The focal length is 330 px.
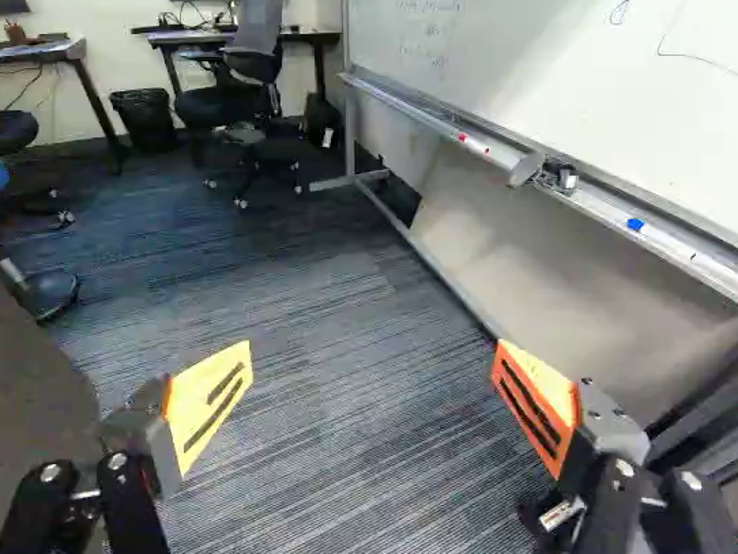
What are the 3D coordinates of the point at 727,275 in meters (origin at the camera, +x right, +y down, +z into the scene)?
(0.583, -0.002, 0.522)

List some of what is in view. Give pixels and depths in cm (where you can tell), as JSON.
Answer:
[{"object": "office chair", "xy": [251, 59]}, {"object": "whiteboard", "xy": [530, 72], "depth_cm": 76.2}]

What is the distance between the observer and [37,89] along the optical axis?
7.102 feet

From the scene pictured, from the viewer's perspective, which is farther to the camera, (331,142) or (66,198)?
(331,142)

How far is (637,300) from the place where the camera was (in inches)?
31.92

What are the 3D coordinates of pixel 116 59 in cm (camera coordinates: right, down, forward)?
(-180.1, -155.3, 222.9)

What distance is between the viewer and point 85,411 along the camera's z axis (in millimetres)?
891

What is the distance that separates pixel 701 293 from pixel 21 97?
3717 millimetres

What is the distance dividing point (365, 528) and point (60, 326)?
1.335 meters

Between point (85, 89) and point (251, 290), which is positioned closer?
point (251, 290)

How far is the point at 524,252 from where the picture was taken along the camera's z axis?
3.580 ft

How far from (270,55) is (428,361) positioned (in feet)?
5.138

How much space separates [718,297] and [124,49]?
3.338 metres

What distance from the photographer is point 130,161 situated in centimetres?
236.1

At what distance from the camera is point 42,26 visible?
1972 millimetres

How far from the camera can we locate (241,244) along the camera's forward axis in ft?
5.433

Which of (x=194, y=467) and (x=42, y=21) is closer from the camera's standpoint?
(x=194, y=467)

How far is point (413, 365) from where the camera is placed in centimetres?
116.2
